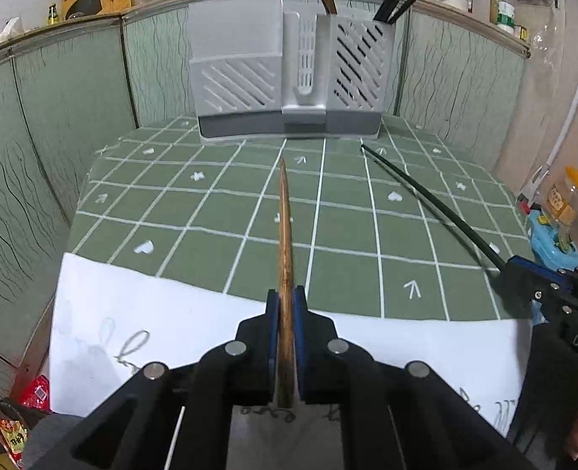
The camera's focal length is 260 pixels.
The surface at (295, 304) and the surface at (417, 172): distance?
about 23.7 centimetres
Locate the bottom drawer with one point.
I don't see any bottom drawer in this image.
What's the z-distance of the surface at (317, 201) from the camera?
about 21.6 centimetres
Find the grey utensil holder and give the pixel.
(289, 77)
